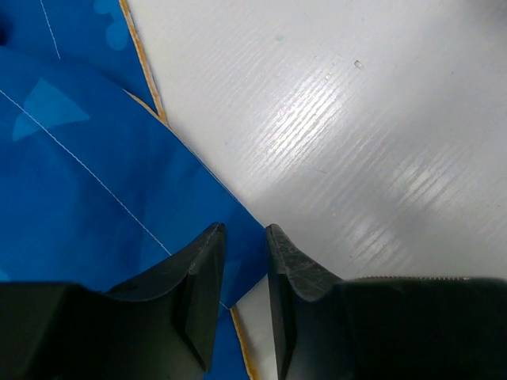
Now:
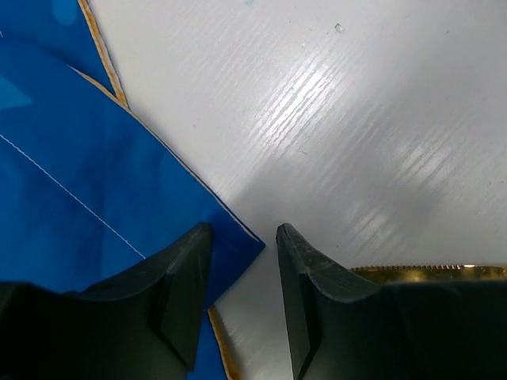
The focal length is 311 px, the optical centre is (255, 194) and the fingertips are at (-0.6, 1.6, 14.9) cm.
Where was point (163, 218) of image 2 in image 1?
[195, 225]
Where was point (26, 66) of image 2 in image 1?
[85, 86]
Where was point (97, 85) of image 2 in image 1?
[143, 104]
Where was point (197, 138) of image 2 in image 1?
[228, 155]
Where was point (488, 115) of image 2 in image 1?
[487, 147]
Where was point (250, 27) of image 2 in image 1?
[280, 59]
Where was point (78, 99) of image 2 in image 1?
[127, 116]
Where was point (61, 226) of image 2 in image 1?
[107, 228]
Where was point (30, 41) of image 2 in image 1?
[85, 63]
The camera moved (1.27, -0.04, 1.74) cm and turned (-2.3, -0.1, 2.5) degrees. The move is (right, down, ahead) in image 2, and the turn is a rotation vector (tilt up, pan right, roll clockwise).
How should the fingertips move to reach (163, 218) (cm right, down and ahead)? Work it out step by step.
In image 1: (195, 225)
Lens distortion: small
With the camera's turn undone = (195, 225) rotated by (2.3, 0.1, -2.5) degrees = (197, 215)
Parallax in x = 197 - 163 = 34 px
Pixels from centre = 197 - 255 = -58 px
Depth = (focal length · move right - pixels from centre · move ahead) / parallax = (311 · 1.27 - (-58) · 1.74) / 34 = (394.97 - (-100.92)) / 34 = 495.89 / 34 = 14.6 cm
Right of the camera = (x - centre x) · depth / focal length = (163 - 255) · 14.6 / 311 = -4.3 cm
Down from the camera = (y - centre y) · depth / focal length = (218 - 194) · 14.6 / 311 = 1.1 cm
Offset = (right, down, depth) - fingertips = (-4.3, 1.1, 14.6) - (-0.6, 1.6, 14.9) = (-3.7, -0.5, -0.3) cm
Between the fingers? maybe
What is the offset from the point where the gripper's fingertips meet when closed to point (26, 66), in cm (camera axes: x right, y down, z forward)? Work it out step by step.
In image 1: (85, 86)
Lens distortion: small
With the camera's turn undone = (85, 86) rotated by (2.3, 0.1, -2.5) degrees = (78, 80)
Parallax in x = 78 - 26 = 52 px
Pixels from centre = 78 - 255 = -177 px
Depth = (focal length · move right - pixels from centre · move ahead) / parallax = (311 · 1.27 - (-177) · 1.74) / 52 = (394.97 - (-307.98)) / 52 = 702.95 / 52 = 13.5 cm
Right of the camera ≈ -10.1 cm
Down from the camera ≈ -5.7 cm
Offset = (right, down, depth) - fingertips = (-10.1, -5.7, 13.5) - (-0.6, 1.6, 14.9) = (-9.5, -7.3, -1.4) cm
Between the fingers? no
